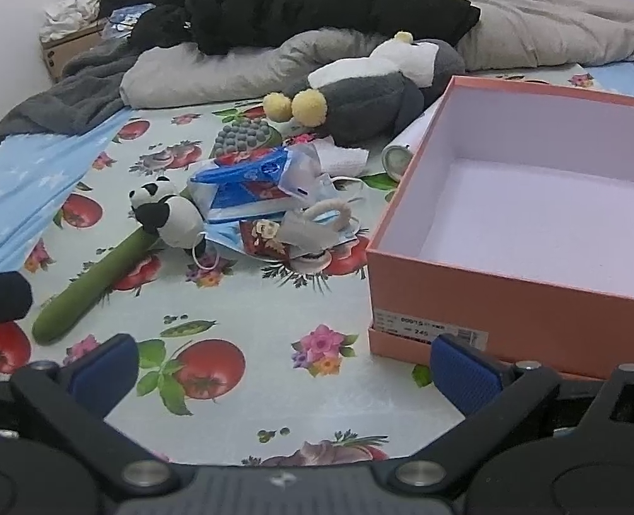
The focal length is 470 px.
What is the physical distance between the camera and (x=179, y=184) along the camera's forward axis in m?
0.678

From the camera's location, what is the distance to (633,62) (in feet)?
2.568

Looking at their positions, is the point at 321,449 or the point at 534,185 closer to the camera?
the point at 321,449

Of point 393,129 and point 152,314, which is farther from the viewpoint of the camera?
point 393,129

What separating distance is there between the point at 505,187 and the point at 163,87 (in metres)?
0.702

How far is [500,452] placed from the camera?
6.9 centimetres

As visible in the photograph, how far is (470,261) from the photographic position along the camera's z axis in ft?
1.555

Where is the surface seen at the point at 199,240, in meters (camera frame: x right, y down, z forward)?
(-0.133, -0.019, 0.519)

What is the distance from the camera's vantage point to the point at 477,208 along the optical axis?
1.747ft

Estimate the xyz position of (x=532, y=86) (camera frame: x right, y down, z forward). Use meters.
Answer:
(0.270, -0.207, 0.508)

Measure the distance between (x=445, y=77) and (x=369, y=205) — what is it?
0.856ft

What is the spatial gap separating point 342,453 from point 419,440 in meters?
0.061

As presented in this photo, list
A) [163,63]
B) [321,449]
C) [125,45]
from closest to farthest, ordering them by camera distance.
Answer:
[321,449], [163,63], [125,45]

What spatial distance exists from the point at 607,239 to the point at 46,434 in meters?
0.543

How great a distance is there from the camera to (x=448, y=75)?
66.2 cm

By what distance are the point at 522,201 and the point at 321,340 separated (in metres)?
0.301

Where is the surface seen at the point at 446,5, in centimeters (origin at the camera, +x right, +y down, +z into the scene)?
(23.6, -43.7, 71.8)

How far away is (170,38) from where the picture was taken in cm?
101.3

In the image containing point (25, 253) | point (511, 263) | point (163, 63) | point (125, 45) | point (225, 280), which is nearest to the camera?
point (511, 263)

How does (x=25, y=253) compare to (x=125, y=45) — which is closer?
(x=25, y=253)

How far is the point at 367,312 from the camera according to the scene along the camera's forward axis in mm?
448

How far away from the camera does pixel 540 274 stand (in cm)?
44.4

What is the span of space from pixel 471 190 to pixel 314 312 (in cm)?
25.8
